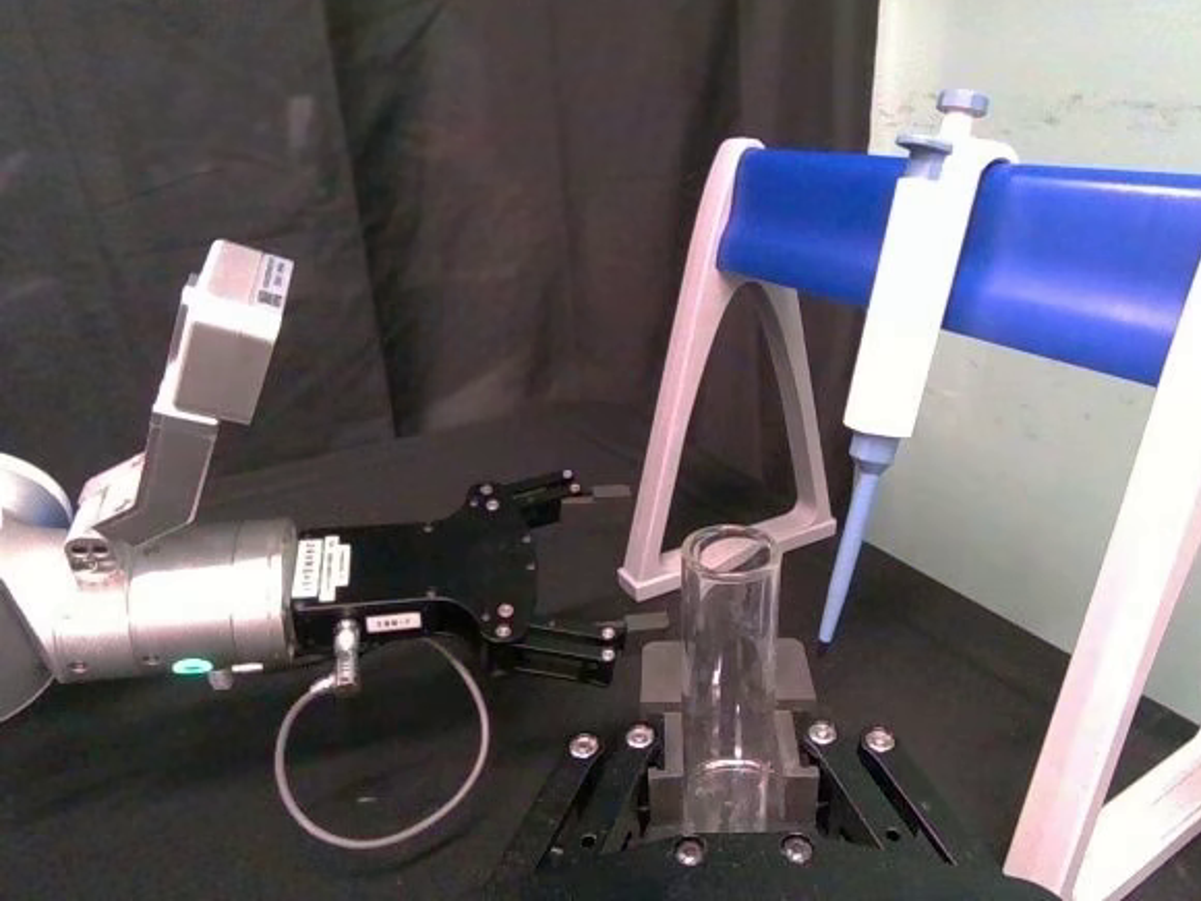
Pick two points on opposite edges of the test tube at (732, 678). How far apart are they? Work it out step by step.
Physical span: about 1.5 cm
Edges: (684, 679), (773, 678)
Span in the image = sqrt((773 - 684)^2 + (679 - 678)^2) = 89 px
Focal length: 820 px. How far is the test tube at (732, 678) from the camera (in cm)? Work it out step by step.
Depth = focal length * physical span / span in the image = 820 * 1.5 / 89 = 13.8 cm
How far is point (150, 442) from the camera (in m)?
0.25
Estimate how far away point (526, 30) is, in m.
0.68
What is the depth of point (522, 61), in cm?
68.6
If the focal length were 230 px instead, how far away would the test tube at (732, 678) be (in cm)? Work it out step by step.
Depth = focal length * physical span / span in the image = 230 * 1.5 / 89 = 3.9 cm
